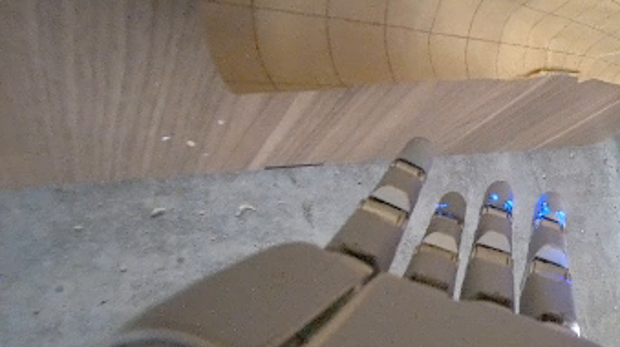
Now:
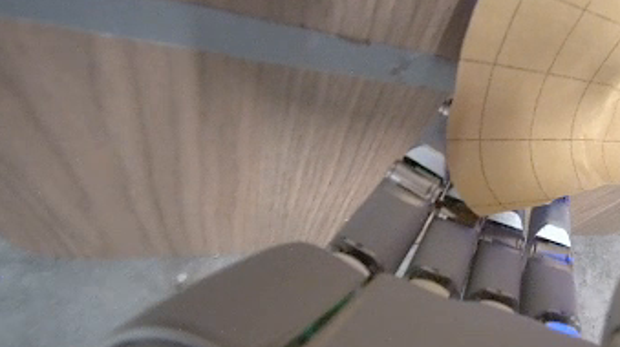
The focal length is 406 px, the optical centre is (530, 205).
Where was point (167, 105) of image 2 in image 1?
out of view
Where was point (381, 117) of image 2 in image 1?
[172, 0]
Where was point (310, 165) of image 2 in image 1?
[83, 61]
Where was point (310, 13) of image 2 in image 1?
out of view
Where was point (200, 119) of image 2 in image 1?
out of view
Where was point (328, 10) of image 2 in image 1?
out of view
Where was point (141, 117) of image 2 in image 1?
out of view
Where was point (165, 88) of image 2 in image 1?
out of view
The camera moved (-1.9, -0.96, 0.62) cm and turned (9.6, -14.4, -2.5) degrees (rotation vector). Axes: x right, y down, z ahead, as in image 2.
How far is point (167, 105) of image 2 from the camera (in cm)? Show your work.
In image 1: out of view, so can't triangulate
Depth: about 13.5 cm
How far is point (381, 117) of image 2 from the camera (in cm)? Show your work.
In image 1: (172, 0)
Lens distortion: small, but non-square pixels can throw off triangulation
Depth: about 16.8 cm
